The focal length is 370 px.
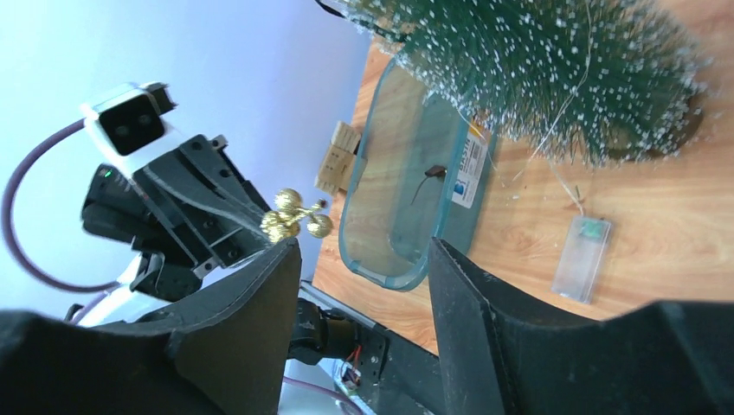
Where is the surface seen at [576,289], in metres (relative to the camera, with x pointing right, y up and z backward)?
(0.193, -0.076, -0.335)

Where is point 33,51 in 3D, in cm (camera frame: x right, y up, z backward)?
(-60.2, 28.1, -67.2)

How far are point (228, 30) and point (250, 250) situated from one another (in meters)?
0.73

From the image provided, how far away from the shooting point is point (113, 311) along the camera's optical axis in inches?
16.69

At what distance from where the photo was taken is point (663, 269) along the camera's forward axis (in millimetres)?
293

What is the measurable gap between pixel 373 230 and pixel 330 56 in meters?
0.51

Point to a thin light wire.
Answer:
(571,195)

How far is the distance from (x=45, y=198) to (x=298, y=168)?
492 mm

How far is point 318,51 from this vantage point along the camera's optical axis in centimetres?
92.0

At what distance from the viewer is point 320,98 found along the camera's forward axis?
0.93 m

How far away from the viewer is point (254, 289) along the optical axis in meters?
0.10

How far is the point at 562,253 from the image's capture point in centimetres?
36.9

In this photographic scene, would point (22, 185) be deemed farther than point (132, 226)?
Yes

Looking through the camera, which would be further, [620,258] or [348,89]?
[348,89]

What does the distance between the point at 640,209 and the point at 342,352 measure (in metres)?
0.46

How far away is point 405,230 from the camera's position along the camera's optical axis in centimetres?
60.6

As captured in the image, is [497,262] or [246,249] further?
[497,262]

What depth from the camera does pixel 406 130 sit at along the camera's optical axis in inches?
26.77
